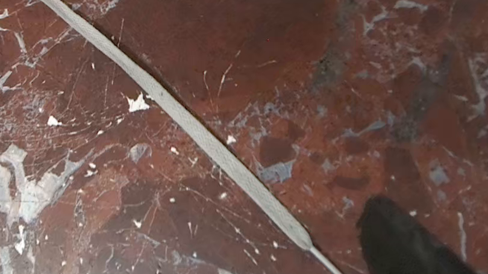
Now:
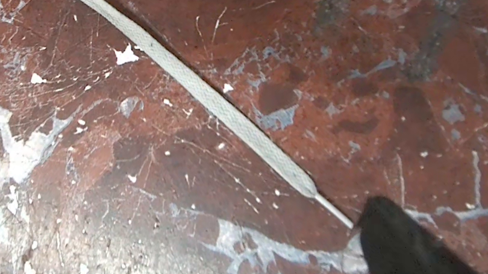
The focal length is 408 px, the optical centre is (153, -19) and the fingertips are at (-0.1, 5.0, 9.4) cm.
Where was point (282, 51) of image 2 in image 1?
[282, 107]
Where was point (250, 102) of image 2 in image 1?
[251, 154]
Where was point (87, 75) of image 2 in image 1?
[101, 120]
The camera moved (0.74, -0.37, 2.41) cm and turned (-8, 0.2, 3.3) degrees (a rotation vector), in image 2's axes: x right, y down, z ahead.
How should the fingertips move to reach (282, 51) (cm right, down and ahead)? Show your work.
Match in image 1: (282, 107)
Lens distortion: small, but non-square pixels can throw off triangulation
Depth ≈ 19.0 cm
Right of the camera ≈ 6.0 cm
Down from the camera ≈ 3.1 cm
From the fingertips = (right, down, depth) − fingertips = (6.0, 3.1, 19.0) − (-0.1, 5.0, 9.4) = (6.1, -1.9, 9.6) cm
Would closing now pinch that exact spot? no
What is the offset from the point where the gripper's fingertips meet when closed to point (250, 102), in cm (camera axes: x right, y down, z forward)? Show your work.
Match in image 1: (251, 154)
Lens distortion: small, but non-square pixels can throw off triangulation
Depth ≈ 19.0 cm
Right of the camera ≈ 4.5 cm
Down from the camera ≈ 5.3 cm
From the fingertips = (right, down, depth) − fingertips = (4.5, 5.3, 19.0) − (-0.1, 5.0, 9.4) = (4.6, 0.3, 9.6) cm
Would closing now pinch that exact spot? no
